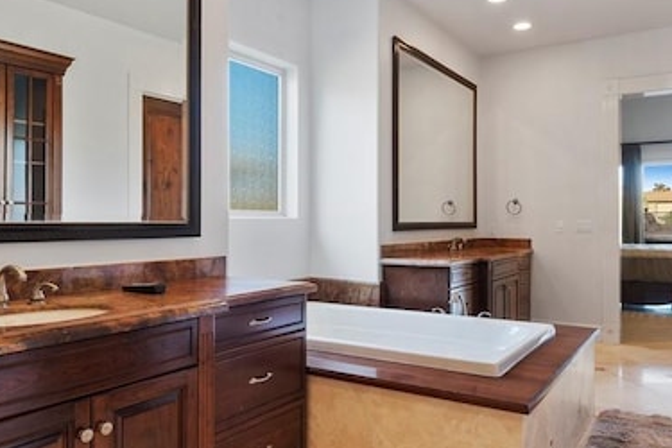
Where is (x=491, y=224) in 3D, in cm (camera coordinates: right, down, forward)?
(158, 0, 548)

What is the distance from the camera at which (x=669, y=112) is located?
7.92 meters

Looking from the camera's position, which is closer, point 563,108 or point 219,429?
point 219,429

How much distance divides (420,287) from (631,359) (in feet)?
6.43

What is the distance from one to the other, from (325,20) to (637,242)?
6735 mm

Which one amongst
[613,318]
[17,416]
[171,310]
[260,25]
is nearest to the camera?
[17,416]

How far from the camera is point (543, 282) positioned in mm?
5163

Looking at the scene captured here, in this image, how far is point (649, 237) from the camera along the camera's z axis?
27.7 feet

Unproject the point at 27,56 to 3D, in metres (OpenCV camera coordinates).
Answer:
(-1.05, -0.58, 1.98)

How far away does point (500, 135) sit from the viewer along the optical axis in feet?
17.8

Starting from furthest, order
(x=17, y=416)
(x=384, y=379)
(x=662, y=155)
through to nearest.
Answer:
(x=662, y=155) → (x=384, y=379) → (x=17, y=416)

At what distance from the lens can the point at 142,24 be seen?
7.68 ft

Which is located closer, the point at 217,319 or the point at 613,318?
the point at 217,319

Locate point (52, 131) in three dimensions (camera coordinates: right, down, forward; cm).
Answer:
(-100, -33, 206)

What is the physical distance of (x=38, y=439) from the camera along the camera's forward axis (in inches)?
56.1

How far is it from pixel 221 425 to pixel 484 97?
4.47 meters

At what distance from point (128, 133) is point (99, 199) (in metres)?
0.31

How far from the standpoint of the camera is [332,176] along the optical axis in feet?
13.2

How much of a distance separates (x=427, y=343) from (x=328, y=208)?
1280 mm

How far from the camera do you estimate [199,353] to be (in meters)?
1.84

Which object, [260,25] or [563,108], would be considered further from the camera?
[563,108]

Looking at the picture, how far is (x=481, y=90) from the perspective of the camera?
550 cm

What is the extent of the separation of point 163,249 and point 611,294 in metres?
4.03
